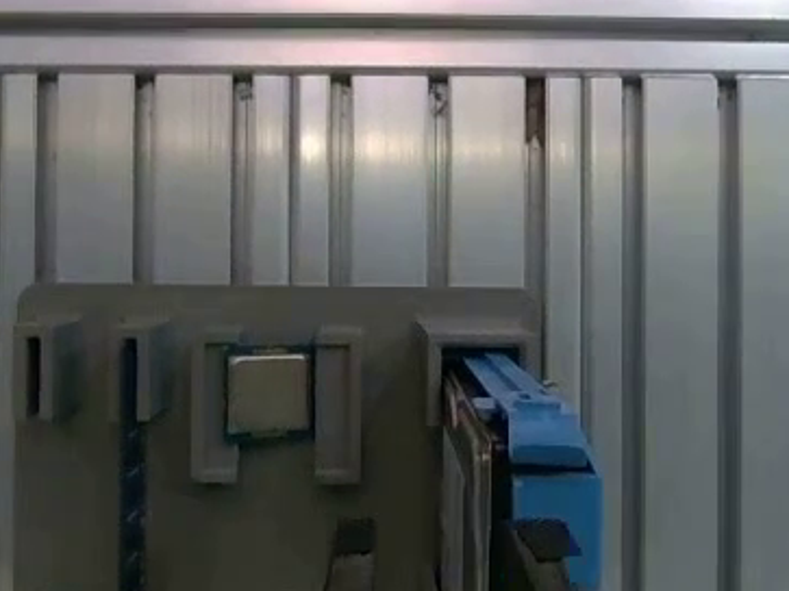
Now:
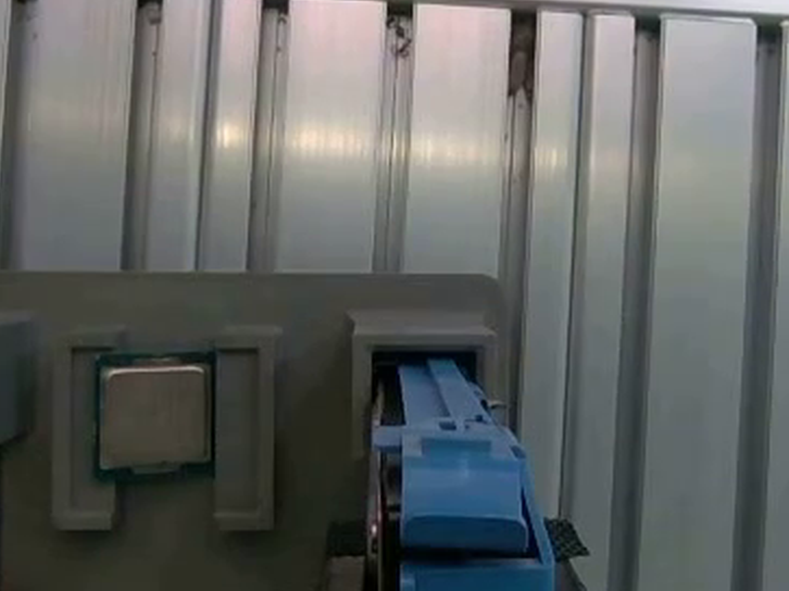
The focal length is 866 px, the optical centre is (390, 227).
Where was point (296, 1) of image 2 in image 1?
[357, 78]
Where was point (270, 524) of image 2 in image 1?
[358, 479]
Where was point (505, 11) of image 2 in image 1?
[520, 78]
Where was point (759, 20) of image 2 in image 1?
[718, 75]
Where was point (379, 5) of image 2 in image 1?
[422, 78]
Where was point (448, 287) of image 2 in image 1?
[487, 296]
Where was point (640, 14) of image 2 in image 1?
[625, 75]
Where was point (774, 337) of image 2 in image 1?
[742, 322]
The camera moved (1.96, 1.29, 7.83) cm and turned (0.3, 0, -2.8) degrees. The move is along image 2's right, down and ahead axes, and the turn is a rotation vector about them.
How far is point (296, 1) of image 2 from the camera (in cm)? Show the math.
Same point in image 1: (357, 78)
Lens distortion: small
With the camera's turn undone = (357, 78) rotated by (-0.3, 0, 2.8) degrees = (364, 81)
Disparity in y = 81 - 1 = 80 px
Pixels from centre = 81 - 227 = -146 px
Depth = (focal length * move down - pixels from centre * move ahead) / disparity = (866 * 1.29 - (-146) * 7.83) / 80 = (1117.14 - (-1143.18)) / 80 = 2260.32 / 80 = 28.3 cm
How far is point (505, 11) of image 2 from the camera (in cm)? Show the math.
Same point in image 1: (520, 78)
Lens distortion: small
With the camera's turn undone = (520, 78) rotated by (-0.3, 0, 2.8) degrees = (527, 89)
Disparity in y = 89 - 11 = 78 px
Pixels from centre = 89 - 227 = -138 px
Depth = (focal length * move down - pixels from centre * move ahead) / disparity = (866 * 1.29 - (-138) * 7.83) / 78 = (1117.14 - (-1080.54)) / 78 = 2197.68 / 78 = 28.2 cm
